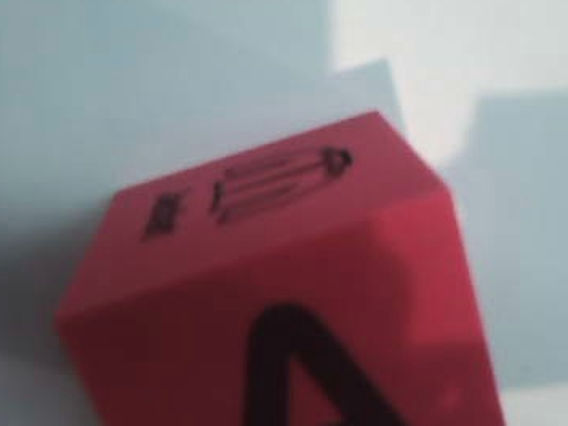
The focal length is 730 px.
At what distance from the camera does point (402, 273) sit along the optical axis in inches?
3.57

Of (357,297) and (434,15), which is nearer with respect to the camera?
(357,297)

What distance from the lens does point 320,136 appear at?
129 millimetres

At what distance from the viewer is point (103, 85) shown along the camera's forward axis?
0.130 meters

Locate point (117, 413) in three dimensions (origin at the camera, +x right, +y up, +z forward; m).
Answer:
(-0.021, -0.025, 0.094)

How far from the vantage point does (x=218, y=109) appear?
5.23 inches

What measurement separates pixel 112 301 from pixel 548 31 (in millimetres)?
93

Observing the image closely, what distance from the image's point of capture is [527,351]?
0.155m

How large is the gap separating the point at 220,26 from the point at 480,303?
0.252ft

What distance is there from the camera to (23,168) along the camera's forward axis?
5.28 inches

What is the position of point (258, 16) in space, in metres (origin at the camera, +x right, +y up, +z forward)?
(-0.004, 0.034, 0.128)

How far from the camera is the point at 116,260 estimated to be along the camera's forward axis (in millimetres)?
102

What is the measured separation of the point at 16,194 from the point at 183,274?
0.194 feet

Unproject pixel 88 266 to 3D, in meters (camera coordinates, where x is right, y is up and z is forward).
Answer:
(-0.027, -0.007, 0.104)

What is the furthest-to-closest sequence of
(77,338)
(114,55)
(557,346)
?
(557,346) > (114,55) > (77,338)

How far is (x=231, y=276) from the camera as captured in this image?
0.089 metres

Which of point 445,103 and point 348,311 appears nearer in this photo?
point 348,311

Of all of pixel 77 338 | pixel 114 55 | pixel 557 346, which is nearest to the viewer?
pixel 77 338

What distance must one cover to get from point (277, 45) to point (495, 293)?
0.068 meters

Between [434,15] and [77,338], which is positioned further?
[434,15]

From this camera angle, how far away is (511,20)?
131mm
